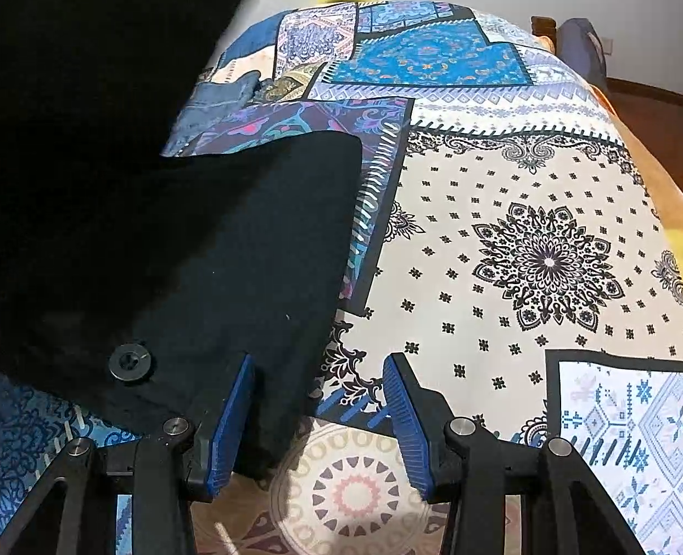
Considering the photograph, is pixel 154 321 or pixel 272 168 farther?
pixel 272 168

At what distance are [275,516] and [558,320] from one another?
163 mm

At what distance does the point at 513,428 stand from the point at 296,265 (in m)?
0.123

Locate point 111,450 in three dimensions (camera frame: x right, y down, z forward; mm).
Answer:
(-59, 45, 64)

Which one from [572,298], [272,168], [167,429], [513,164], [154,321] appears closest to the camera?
[167,429]

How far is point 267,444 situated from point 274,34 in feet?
2.464

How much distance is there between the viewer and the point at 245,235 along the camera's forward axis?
16.5 cm

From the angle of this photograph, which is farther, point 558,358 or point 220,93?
point 220,93

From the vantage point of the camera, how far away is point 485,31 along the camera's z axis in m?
0.388

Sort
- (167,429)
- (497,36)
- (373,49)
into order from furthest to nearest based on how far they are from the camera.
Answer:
(373,49), (497,36), (167,429)

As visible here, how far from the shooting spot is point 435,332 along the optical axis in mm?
151

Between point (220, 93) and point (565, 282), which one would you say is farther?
point (220, 93)

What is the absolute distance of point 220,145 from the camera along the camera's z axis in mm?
287

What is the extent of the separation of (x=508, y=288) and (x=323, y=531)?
15.2cm

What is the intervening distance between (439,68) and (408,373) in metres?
0.406

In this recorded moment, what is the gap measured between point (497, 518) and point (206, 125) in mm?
582

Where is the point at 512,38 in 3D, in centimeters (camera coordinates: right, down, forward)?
(26.4, -35.6, 36.5)

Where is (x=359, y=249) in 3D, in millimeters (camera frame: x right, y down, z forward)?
(9, -15, 179)

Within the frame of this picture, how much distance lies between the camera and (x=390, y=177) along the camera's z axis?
234 millimetres

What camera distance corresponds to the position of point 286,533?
0.284 feet

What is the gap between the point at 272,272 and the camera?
0.494 feet

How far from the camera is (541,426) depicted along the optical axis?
12.0 centimetres

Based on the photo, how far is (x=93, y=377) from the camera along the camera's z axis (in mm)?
115
